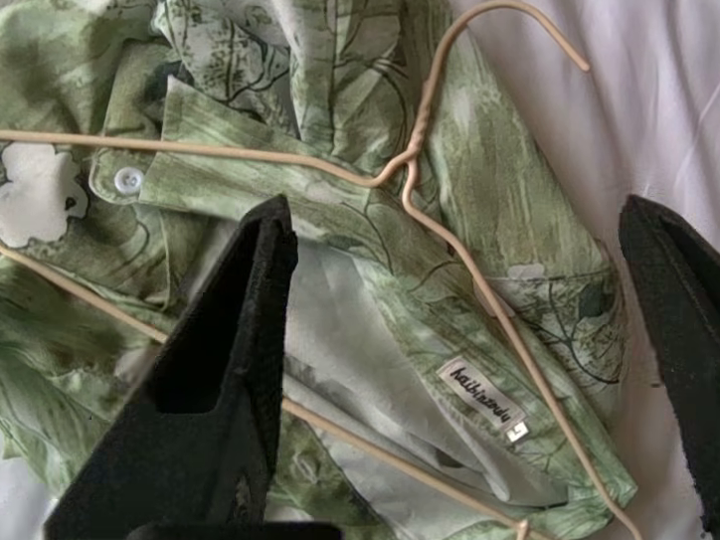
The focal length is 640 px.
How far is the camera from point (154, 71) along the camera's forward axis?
0.272 meters

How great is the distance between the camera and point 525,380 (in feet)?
0.988

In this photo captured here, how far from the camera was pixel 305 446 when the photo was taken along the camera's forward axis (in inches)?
11.75

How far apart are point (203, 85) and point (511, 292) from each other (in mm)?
167

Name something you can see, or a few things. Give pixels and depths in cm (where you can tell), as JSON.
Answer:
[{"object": "hanger", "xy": [410, 162]}, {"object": "shirt", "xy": [271, 8], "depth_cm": 25.3}]

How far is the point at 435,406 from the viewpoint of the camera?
1.009ft

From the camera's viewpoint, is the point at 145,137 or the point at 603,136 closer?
the point at 145,137

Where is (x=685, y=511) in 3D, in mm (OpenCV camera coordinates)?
(189, 140, 364)

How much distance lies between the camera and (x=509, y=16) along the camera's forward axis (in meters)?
0.344

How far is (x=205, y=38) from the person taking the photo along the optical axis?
26.3 centimetres

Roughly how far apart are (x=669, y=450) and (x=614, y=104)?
0.663 ft

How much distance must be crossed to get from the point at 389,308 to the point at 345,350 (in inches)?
1.09

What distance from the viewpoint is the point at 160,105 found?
0.913ft

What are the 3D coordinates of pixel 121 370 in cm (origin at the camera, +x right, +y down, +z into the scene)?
(-9.7, 4.1, 27.4)

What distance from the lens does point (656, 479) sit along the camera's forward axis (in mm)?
359

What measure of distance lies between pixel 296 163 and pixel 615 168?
18.9 cm

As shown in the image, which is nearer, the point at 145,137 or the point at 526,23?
the point at 145,137
